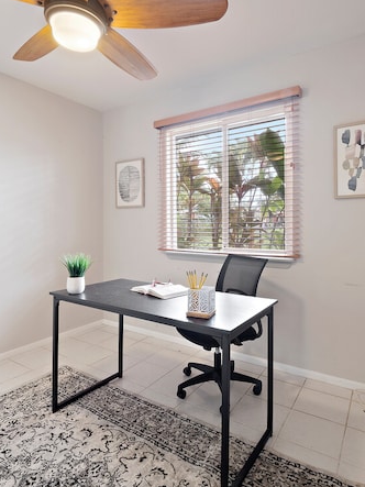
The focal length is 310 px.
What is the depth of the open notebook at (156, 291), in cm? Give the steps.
Endpoints: (132, 291), (188, 289)
True span ≈ 36.8 cm
Span in pixels = √((188 − 132)² + (291 − 289)²) = 56 px
Depth = focal length × true span ÷ span in pixels = 310 × 36.8 ÷ 56 = 203.7 cm
